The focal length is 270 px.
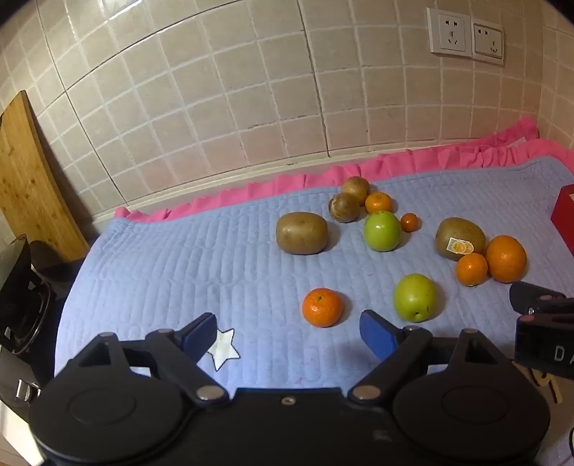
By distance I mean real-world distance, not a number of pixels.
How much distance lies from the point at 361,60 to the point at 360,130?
0.13 m

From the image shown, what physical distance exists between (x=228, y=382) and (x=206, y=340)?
16.3 centimetres

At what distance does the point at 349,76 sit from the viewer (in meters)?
0.36

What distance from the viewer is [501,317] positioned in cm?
22.2

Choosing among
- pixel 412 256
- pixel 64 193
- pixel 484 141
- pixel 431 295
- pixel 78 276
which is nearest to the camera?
pixel 431 295

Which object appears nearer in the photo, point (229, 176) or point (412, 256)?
point (412, 256)

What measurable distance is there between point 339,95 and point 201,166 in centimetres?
28.7

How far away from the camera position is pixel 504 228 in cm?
29.4

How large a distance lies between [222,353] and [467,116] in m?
0.58

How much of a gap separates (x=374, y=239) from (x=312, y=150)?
0.767 feet

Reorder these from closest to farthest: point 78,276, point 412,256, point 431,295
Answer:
point 431,295
point 412,256
point 78,276

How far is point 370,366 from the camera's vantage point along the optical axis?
235mm

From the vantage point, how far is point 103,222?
0.54 meters

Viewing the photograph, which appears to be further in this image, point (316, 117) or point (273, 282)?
point (316, 117)

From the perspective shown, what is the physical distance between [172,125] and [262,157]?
0.18m

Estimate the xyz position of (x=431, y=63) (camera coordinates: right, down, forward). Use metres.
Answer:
(0.244, -0.321, 0.322)

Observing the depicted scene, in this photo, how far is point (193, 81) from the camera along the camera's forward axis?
1.163 feet

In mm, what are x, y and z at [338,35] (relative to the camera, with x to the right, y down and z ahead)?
(78, -332, 305)

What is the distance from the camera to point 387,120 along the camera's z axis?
411 mm

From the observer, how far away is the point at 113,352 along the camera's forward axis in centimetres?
7.1

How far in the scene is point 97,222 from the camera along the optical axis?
536 millimetres

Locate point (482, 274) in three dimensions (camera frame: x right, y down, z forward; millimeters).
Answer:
(220, 25, 244)

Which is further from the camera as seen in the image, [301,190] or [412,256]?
[301,190]
